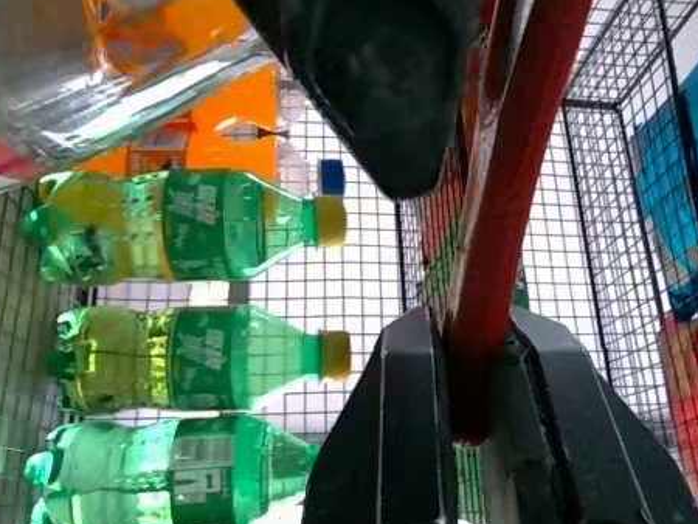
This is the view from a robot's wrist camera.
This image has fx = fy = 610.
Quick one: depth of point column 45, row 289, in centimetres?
Roughly 33.7cm from the viewpoint.
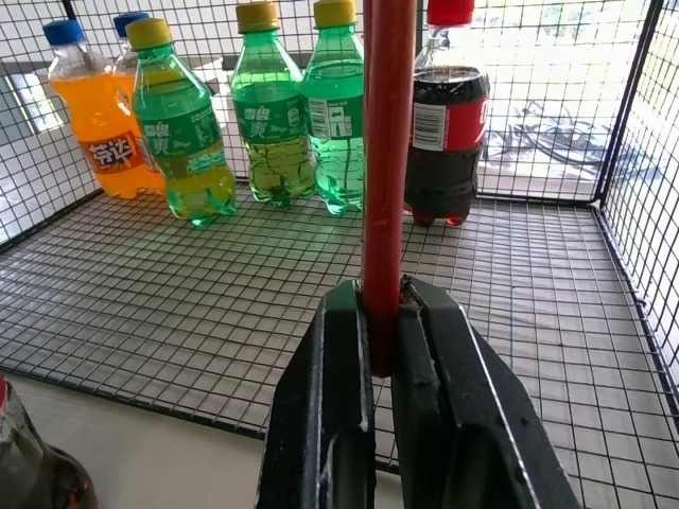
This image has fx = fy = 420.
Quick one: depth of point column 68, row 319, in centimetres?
Roughly 27.8cm from the viewpoint.
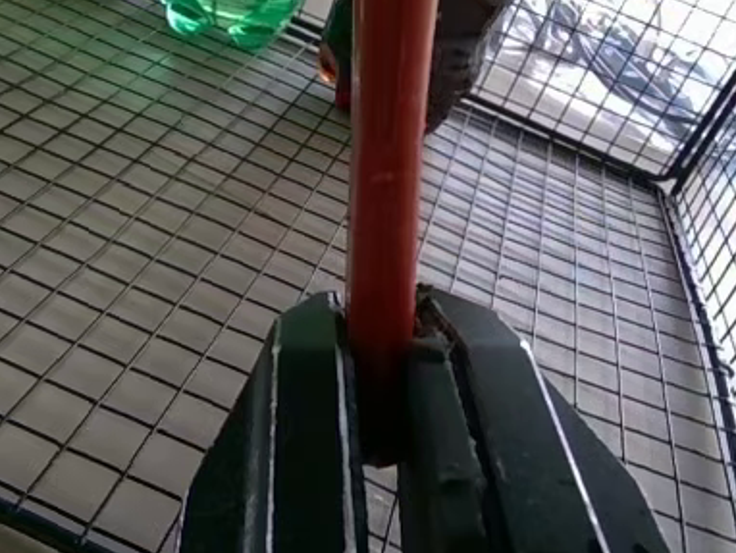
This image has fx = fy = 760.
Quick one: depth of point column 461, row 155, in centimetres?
Roughly 30.1cm from the viewpoint.
